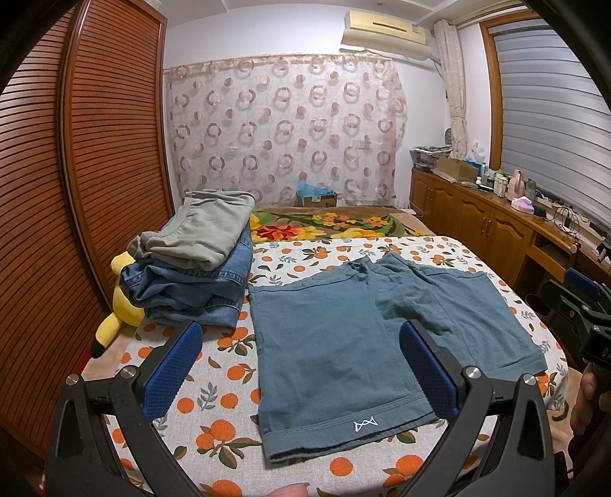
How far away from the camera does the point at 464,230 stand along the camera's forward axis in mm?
1418

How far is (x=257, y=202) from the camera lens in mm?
2165

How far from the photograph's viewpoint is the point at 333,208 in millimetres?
1578

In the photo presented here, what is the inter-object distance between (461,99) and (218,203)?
2340 millimetres

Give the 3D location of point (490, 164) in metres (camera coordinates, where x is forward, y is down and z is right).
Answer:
(1.370, -0.772, 1.582)

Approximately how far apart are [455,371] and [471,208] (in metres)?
1.75

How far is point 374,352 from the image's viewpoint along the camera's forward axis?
0.834 ft

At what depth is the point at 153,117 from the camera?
0.91m

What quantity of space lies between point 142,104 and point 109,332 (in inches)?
40.66

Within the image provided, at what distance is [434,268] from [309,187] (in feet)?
5.94

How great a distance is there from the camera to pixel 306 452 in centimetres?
15.3

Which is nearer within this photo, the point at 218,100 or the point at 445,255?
the point at 445,255

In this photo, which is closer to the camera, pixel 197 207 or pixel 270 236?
pixel 197 207

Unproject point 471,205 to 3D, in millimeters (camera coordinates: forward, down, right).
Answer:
(1315, -364, 1213)

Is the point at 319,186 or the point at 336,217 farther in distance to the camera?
the point at 319,186

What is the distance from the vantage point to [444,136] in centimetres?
188.7

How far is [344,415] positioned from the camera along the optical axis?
0.611 feet

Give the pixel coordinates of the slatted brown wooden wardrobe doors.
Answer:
(96,161)
